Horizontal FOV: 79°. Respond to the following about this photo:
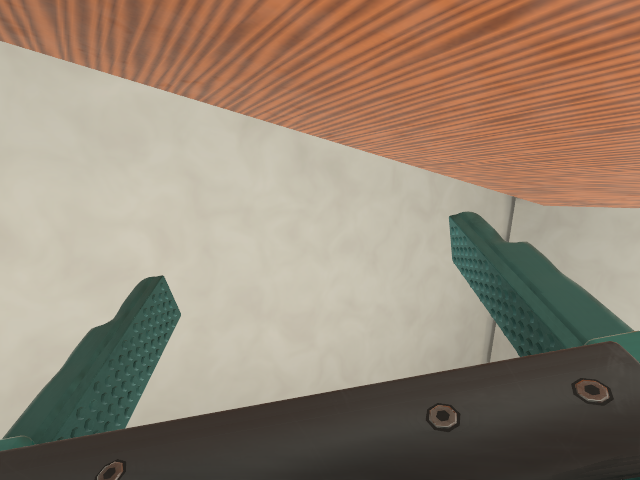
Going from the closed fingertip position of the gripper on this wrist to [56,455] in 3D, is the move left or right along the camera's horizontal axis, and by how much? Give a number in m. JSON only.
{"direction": "left", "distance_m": 0.039}

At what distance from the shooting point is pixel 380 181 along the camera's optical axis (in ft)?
12.61

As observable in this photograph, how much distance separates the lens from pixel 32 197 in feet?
7.70

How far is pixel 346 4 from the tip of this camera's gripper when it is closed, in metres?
0.28

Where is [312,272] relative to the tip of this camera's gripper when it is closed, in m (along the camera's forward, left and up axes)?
(3.359, 0.063, -0.283)

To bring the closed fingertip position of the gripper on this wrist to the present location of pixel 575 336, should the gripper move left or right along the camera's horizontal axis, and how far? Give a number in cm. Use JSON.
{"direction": "right", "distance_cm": 5.7}

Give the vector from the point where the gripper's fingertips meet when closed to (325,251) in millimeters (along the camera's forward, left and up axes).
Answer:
(3414, -55, -95)

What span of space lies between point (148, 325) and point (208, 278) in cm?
298.0

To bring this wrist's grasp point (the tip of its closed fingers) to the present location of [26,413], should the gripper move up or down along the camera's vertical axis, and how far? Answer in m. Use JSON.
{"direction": "down", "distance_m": 0.032}

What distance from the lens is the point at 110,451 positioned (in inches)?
2.47

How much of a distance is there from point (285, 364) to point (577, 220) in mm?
3601

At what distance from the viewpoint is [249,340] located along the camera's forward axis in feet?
10.62

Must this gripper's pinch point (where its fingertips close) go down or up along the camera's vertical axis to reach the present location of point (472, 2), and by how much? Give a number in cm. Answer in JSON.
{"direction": "up", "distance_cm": 20.0}

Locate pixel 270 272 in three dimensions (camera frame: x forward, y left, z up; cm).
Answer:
(327.9, 41.8, -27.5)

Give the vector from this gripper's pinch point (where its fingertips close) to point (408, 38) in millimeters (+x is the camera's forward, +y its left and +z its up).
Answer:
(225, -91, 207)

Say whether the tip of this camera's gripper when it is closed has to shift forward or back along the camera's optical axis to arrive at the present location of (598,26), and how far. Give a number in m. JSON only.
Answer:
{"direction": "forward", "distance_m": 0.164}

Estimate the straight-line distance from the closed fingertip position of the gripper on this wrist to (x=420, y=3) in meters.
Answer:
0.28

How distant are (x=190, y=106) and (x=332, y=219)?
1517 millimetres

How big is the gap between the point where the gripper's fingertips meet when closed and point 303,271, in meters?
3.32

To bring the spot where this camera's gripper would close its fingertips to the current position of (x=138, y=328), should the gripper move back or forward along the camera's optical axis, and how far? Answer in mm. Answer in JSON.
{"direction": "back", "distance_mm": 26}
